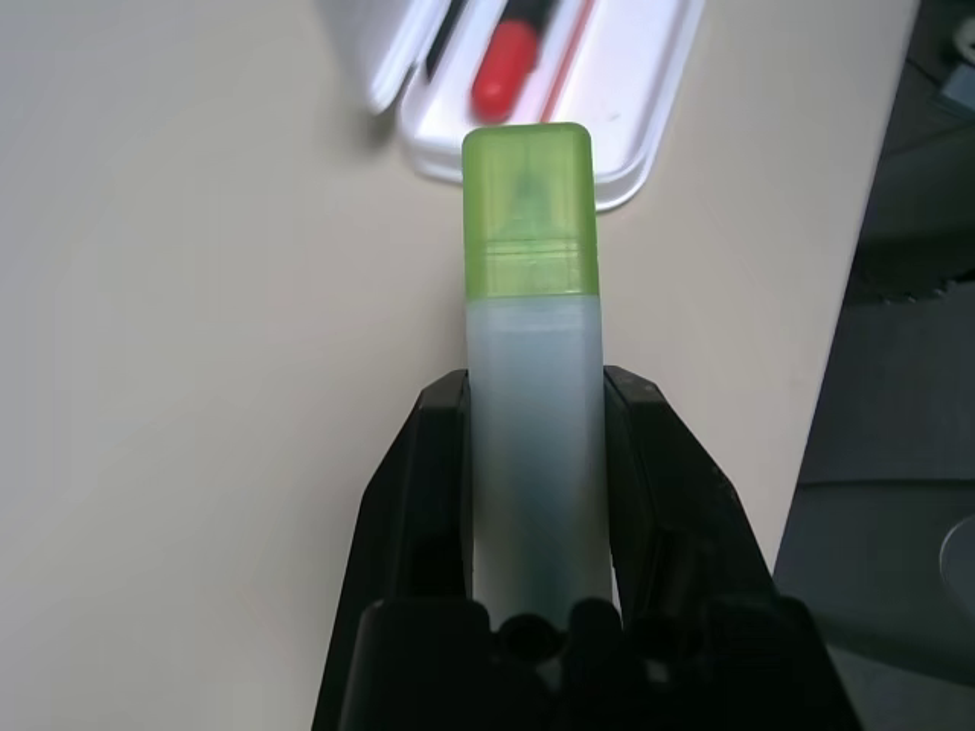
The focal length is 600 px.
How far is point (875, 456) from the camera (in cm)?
79.2
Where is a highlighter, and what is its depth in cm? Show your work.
Pixel: (530, 367)
Edges: (469, 379), (601, 375)
Apparent span = √((601 - 469)² + (379 - 375)²) = 132 px
Real span ≈ 2.3 cm
Depth = focal length × real span / apparent span = 600 × 2.3 / 132 = 10.5 cm
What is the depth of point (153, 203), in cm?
21.4
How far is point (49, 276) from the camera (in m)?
0.207
